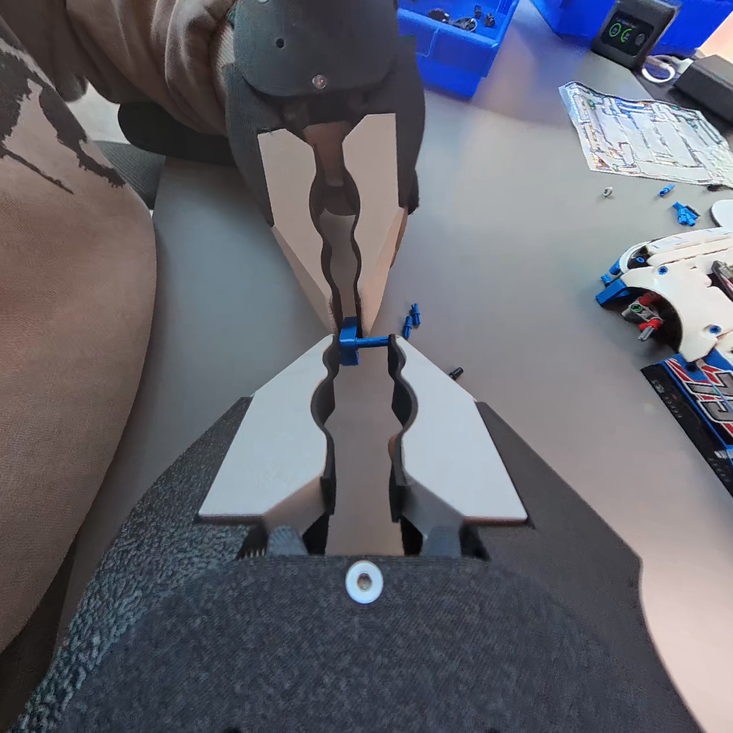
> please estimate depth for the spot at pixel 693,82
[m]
Looks like 0.408m.
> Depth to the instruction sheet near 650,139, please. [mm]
363mm, roughly.
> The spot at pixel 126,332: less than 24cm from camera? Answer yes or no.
yes
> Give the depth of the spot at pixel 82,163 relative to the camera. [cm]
Looks like 16.3cm.
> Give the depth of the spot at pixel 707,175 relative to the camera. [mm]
341mm or so.
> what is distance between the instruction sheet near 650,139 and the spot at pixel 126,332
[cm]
Just about 56.4cm.
